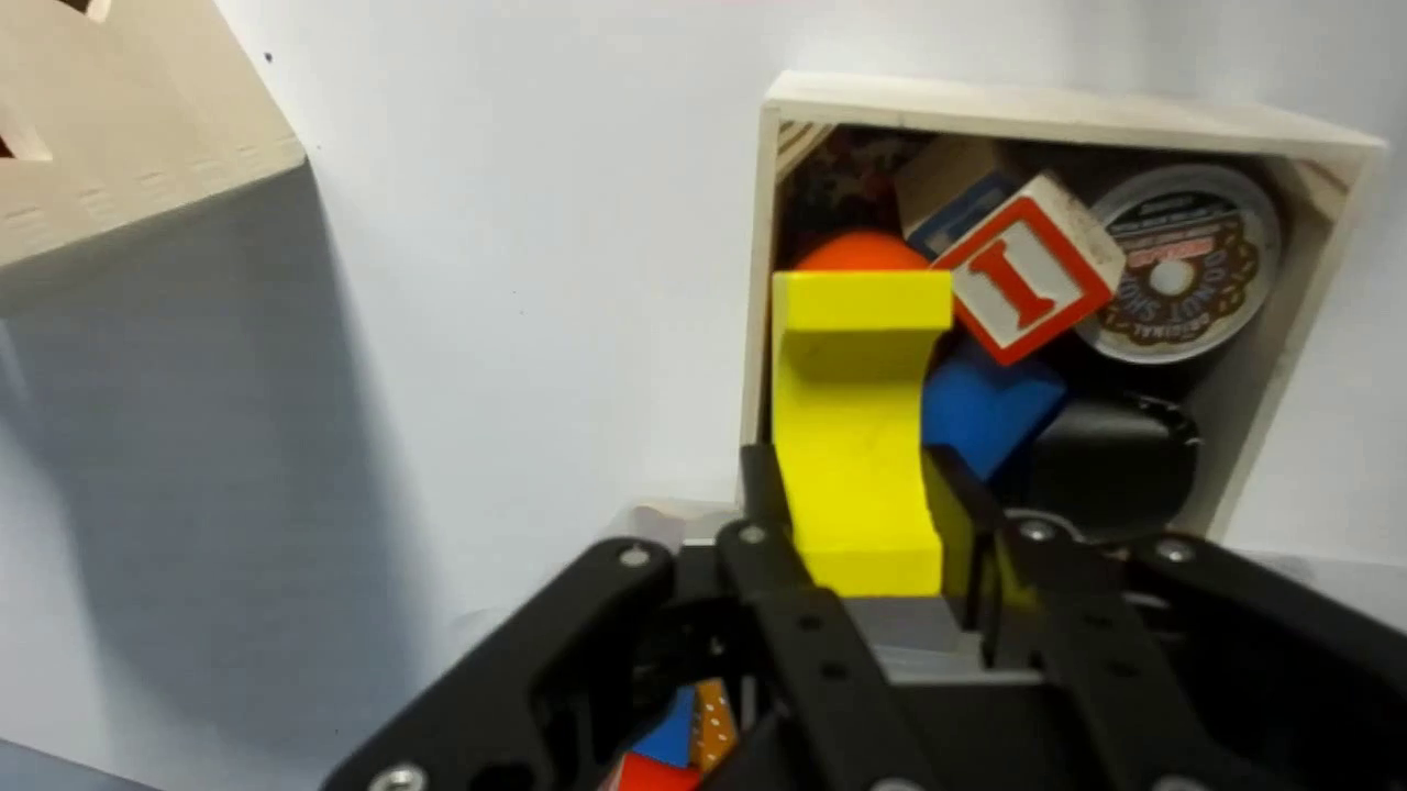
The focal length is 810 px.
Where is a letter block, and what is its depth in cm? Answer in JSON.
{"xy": [1017, 279], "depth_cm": 18.3}
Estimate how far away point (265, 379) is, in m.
0.32
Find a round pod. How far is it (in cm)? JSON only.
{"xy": [1176, 264], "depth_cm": 19.6}
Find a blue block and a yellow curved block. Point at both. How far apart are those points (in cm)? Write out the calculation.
Blue block: pixel (984, 408), depth ≈ 20.6 cm
Yellow curved block: pixel (857, 408), depth ≈ 16.9 cm
Difference in the image plane ≈ 3.9 cm
Depth difference = 20.6 - 16.9 = 3.7 cm
Straight-line distance = √(difference in the image plane² + depth difference²) = √(3.9² + 3.7²) = 5.4 cm
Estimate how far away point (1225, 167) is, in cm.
18.4
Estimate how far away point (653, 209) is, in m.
0.26
